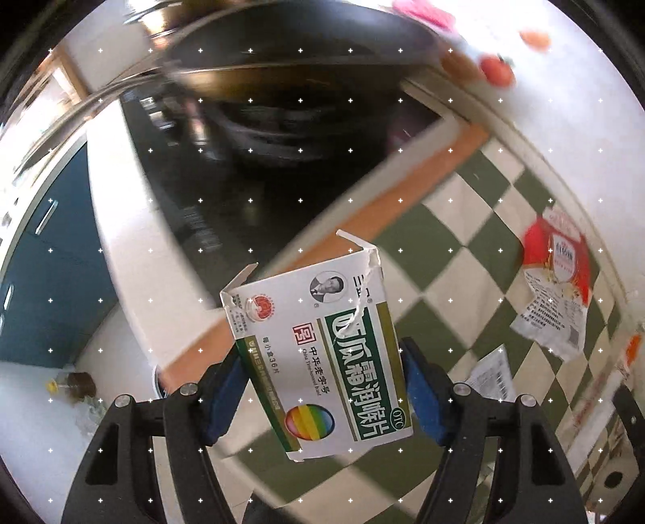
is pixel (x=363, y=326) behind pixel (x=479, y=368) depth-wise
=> no
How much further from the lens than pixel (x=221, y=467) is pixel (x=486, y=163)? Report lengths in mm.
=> 85 millimeters
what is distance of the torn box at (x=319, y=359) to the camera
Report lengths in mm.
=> 99 millimeters
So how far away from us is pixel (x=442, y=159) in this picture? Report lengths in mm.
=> 268 millimeters
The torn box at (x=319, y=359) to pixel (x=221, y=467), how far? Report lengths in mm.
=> 213 millimeters
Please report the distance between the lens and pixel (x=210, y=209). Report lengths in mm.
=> 256 millimeters
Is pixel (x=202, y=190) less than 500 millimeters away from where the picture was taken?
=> yes
